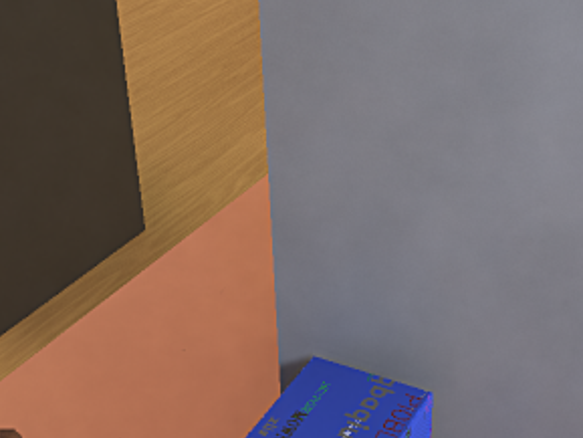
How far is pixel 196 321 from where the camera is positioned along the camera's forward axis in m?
0.841

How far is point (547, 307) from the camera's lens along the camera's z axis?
0.520 m

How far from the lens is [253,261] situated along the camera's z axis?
91.1 cm

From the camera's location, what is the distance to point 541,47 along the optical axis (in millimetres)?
454

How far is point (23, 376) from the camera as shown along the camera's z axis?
793mm

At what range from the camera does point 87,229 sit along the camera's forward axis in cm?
233.7

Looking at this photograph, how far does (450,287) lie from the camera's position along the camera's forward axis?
0.519m

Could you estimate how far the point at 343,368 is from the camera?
53.7 centimetres
